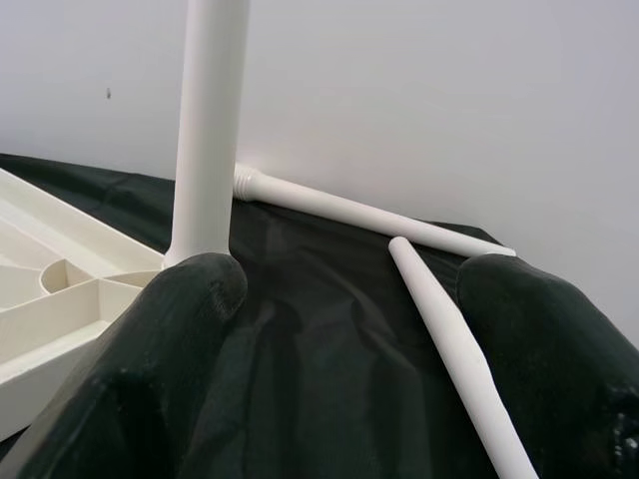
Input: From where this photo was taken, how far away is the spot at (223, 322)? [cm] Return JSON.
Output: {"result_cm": 8.8}
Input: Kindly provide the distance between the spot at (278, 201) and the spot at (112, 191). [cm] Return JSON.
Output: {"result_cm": 20.8}
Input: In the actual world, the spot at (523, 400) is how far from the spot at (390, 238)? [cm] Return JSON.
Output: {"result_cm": 48.6}
